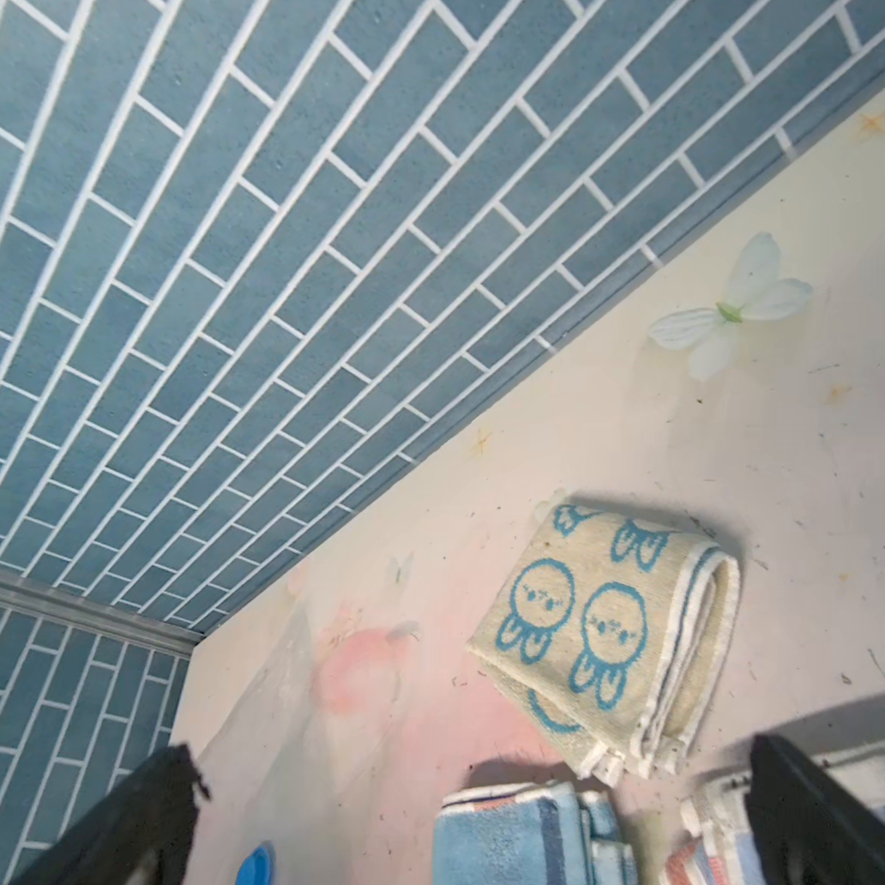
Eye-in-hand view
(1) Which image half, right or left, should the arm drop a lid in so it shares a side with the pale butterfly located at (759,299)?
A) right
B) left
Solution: A) right
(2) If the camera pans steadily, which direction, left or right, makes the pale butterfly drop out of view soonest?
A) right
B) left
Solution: B) left
